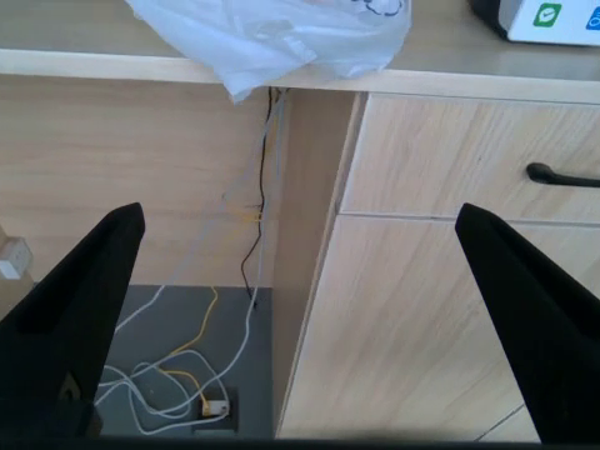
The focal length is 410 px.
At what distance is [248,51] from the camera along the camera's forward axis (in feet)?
0.81

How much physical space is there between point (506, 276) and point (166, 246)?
1.07 meters

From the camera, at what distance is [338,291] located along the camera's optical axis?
0.51 meters

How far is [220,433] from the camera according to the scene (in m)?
0.99

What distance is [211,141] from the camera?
2.841 ft

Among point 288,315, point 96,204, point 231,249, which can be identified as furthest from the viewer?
point 231,249

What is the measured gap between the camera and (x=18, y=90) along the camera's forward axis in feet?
2.47

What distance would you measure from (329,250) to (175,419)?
0.78 meters

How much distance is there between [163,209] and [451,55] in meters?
0.81

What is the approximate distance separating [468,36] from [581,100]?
0.10 metres

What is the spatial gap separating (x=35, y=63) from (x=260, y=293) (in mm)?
998

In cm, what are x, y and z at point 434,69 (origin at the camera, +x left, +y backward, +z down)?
(-10.0, -31.4, -11.6)

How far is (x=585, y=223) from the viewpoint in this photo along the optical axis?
0.46 m

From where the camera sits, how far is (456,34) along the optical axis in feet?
1.18

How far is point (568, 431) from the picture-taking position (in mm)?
85

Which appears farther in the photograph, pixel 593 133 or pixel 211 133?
pixel 211 133

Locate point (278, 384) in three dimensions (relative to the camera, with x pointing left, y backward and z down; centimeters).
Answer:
(4.7, -86.4, 34.0)

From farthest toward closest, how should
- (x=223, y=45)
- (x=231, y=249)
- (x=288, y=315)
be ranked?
(x=231, y=249) > (x=288, y=315) > (x=223, y=45)

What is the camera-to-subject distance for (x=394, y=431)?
0.86 metres

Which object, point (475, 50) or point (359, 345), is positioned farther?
point (359, 345)

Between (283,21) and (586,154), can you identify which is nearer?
(283,21)

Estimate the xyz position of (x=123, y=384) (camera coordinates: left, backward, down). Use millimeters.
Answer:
(455, -1017, 411)

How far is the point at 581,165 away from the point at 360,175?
0.21 m
